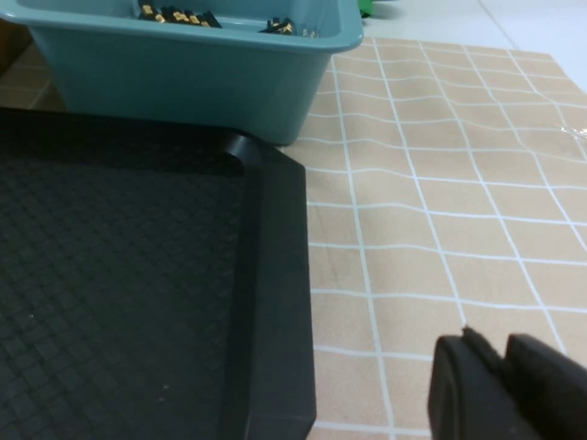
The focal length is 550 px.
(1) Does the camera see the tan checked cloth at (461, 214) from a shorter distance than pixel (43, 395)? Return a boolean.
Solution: False
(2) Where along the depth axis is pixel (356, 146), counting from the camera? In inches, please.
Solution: Roughly 17.1 in
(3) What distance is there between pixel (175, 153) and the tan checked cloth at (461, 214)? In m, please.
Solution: Roughly 0.204 m
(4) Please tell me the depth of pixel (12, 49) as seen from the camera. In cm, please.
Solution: Roughly 47.1 cm
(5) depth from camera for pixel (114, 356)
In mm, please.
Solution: Roughly 258 mm
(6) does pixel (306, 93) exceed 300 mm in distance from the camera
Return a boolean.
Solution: True
